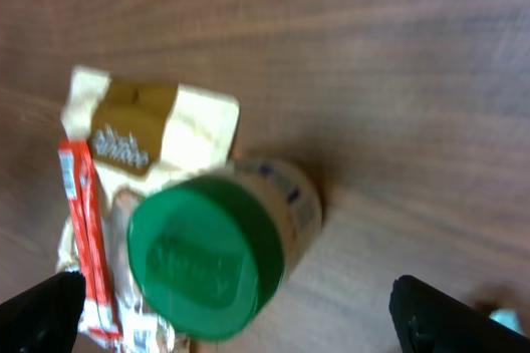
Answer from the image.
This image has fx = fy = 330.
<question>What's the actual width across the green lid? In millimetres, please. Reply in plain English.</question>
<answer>59 mm</answer>
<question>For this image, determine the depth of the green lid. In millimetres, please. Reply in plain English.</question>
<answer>Around 118 mm.</answer>
